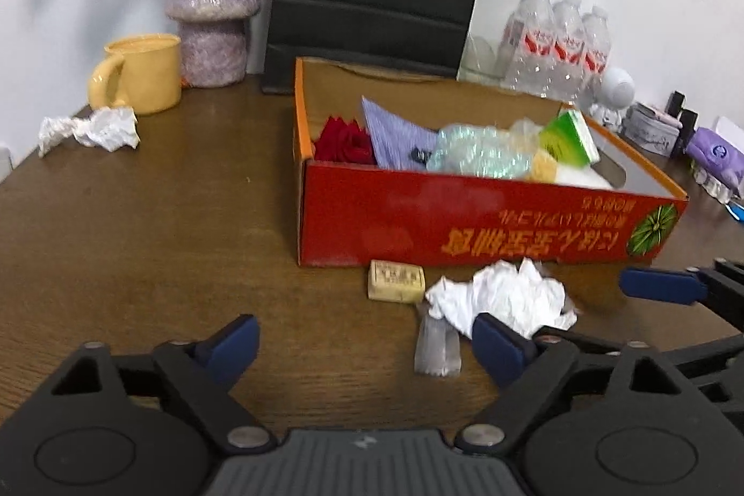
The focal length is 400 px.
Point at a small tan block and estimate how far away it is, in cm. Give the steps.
Pixel: (396, 281)
Edges: (394, 302), (399, 262)
Size in the image = √((399 - 394)² + (302 - 262)²) = 40 px
True size ≈ 2.4 cm
Distance = focal length · true size / size in the image = 400 · 2.4 / 40 = 24.0 cm
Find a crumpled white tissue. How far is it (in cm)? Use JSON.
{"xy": [504, 296], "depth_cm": 19.8}
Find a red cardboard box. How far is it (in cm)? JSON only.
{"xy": [482, 221], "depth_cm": 23.9}
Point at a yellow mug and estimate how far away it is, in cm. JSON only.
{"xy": [141, 73], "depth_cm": 37.0}
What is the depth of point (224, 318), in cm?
19.9
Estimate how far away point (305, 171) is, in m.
0.20
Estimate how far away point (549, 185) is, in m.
0.23
